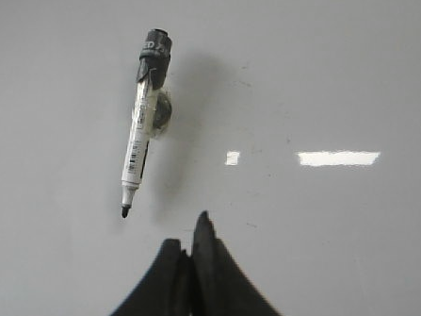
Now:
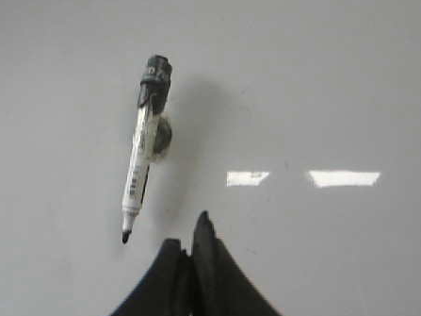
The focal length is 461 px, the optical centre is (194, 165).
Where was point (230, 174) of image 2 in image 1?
[230, 149]
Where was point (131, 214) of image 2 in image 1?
[130, 189]
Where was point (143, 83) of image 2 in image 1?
[142, 57]
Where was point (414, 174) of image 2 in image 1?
[416, 150]
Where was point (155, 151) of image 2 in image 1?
[155, 126]
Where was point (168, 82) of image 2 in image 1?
[167, 57]
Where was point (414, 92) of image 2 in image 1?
[418, 68]
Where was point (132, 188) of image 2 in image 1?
[131, 163]
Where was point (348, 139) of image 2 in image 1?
[349, 115]
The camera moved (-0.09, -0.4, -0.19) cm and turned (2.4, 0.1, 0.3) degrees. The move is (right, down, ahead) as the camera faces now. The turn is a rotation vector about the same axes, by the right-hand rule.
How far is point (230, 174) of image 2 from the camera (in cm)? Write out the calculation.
Match in image 1: (230, 149)
Lens distortion: small
Corrected for the turn = (230, 149) rotated by (-2.4, -0.1, -0.3) degrees = (229, 168)
Parallax in y = 168 - 174 = -6 px, too small to triangulate
Estimated depth ~ 35.9 cm
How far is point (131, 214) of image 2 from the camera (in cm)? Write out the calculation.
Match in image 1: (130, 189)
Lens distortion: small
Corrected for the turn = (130, 189) rotated by (-2.4, -0.1, -0.3) degrees = (129, 209)
Parallax in y = 209 - 214 = -5 px, too small to triangulate
Estimated depth ~ 33.5 cm
